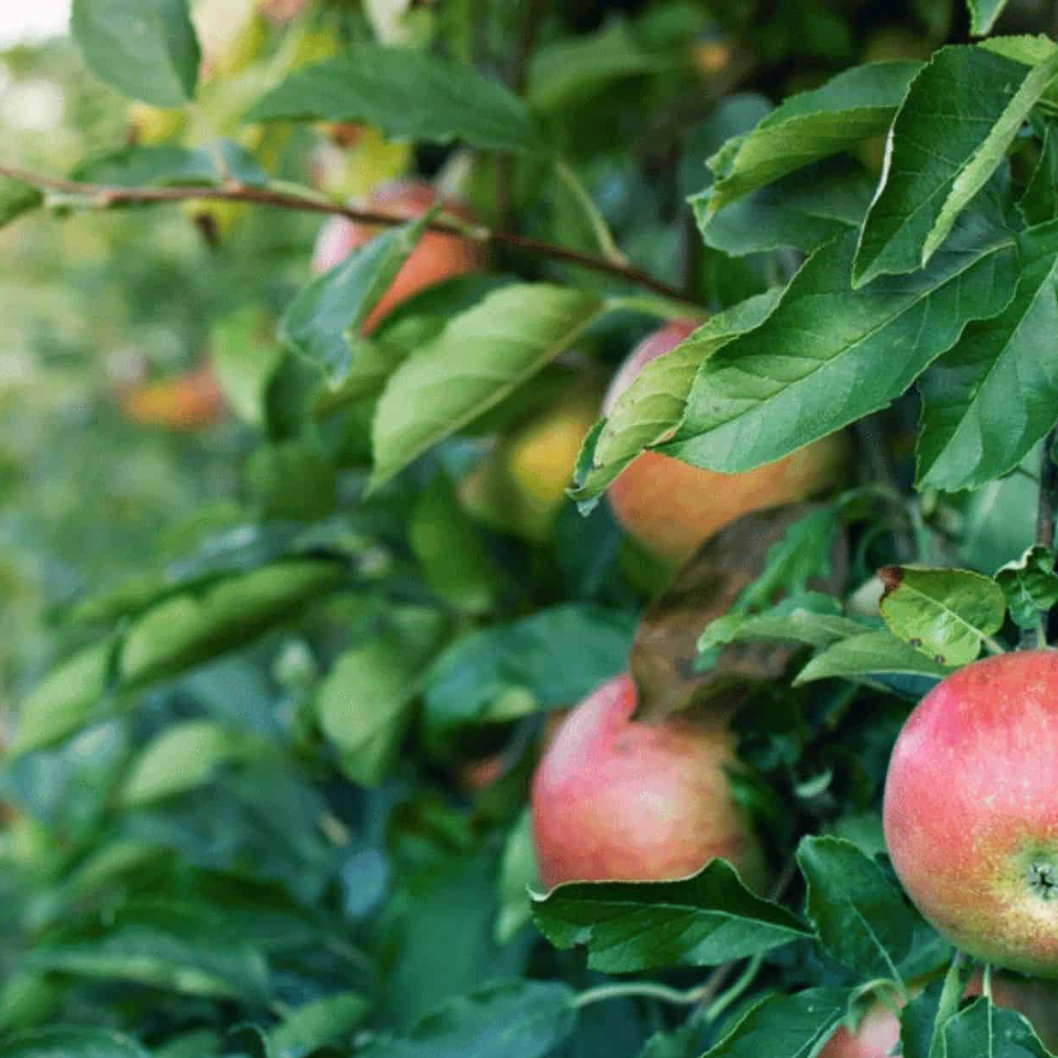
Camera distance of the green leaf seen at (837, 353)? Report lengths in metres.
approx. 0.511 m
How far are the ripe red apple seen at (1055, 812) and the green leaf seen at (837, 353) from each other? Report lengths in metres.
approx. 0.115 m
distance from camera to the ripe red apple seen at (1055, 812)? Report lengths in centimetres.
approx. 50.1 cm
